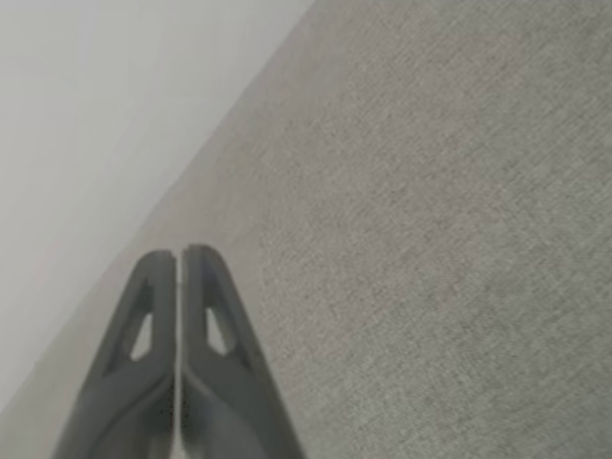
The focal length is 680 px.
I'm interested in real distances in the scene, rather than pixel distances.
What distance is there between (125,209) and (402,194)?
1.589 feet

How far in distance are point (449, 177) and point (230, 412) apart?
0.174 metres

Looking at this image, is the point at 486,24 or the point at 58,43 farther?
the point at 58,43

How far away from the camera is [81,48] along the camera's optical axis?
0.574 meters

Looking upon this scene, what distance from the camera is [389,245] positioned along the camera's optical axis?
0.246 metres

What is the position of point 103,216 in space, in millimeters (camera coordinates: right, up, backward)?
(-207, 11, -678)

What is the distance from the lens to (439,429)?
204 mm

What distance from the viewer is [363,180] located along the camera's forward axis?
27.2cm

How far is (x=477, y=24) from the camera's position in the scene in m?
0.258

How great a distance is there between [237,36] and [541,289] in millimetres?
468

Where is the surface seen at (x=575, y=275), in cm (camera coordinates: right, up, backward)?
(6.7, -1.1, -19.0)

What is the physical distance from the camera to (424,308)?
223 millimetres

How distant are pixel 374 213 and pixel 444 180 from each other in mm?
31

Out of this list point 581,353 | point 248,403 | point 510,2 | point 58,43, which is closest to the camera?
point 248,403

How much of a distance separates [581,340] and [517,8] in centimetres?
11.9

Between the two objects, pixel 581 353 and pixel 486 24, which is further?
pixel 486 24

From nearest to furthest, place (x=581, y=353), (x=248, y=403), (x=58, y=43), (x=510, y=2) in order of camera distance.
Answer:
(x=248, y=403)
(x=581, y=353)
(x=510, y=2)
(x=58, y=43)

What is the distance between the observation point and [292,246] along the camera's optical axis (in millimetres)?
293

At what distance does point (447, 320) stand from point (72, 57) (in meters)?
0.475

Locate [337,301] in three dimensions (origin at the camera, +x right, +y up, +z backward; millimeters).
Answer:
(11, -26, -256)

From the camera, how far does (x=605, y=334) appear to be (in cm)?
17.9

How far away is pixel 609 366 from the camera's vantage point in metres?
0.176

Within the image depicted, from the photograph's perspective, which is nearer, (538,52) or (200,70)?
(538,52)
